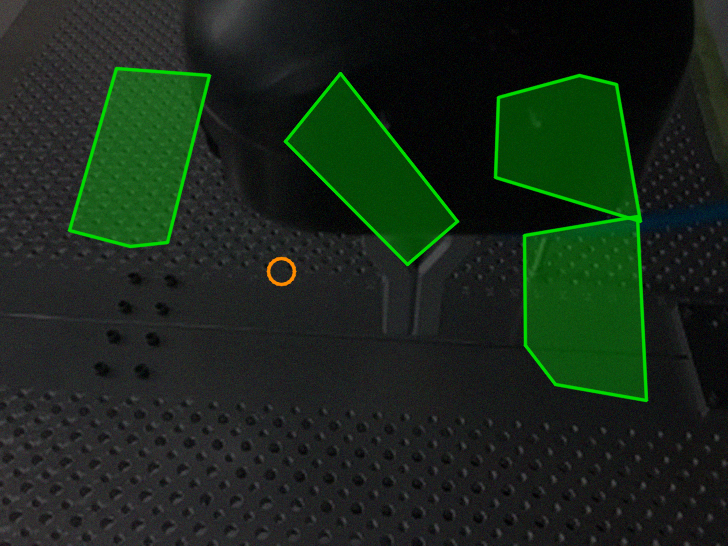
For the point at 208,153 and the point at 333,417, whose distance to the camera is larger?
point at 208,153
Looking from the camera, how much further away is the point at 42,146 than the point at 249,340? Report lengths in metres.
0.150
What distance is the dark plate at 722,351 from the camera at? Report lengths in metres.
0.538
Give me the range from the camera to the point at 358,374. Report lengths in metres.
0.520
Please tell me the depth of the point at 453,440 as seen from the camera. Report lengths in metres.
0.485
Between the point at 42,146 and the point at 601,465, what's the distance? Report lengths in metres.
0.587
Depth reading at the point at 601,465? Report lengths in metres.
0.476
